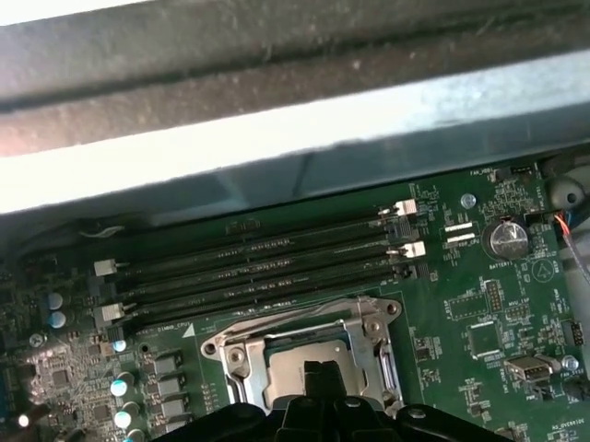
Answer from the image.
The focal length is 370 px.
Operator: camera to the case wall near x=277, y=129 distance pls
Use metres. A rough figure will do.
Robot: 0.04 metres
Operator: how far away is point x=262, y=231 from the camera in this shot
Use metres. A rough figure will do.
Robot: 0.19 metres
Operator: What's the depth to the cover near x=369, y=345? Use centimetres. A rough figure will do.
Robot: 18 centimetres
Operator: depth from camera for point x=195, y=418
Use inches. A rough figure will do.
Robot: 7 inches
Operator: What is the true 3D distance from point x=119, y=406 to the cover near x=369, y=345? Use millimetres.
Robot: 127 millimetres
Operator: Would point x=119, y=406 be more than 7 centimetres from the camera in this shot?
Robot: Yes
